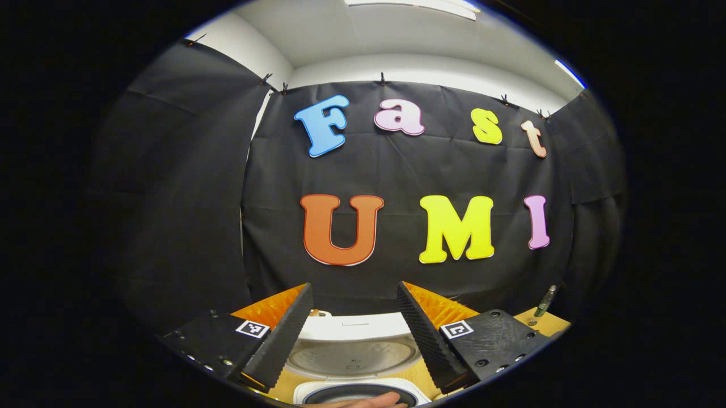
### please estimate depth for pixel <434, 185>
approx. 0.617 meters

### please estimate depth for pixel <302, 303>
approx. 0.111 meters

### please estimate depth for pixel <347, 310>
approx. 0.558 meters

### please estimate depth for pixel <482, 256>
approx. 0.552 meters

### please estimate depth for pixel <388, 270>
approx. 0.579 meters

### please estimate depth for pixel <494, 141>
approx. 0.596 meters

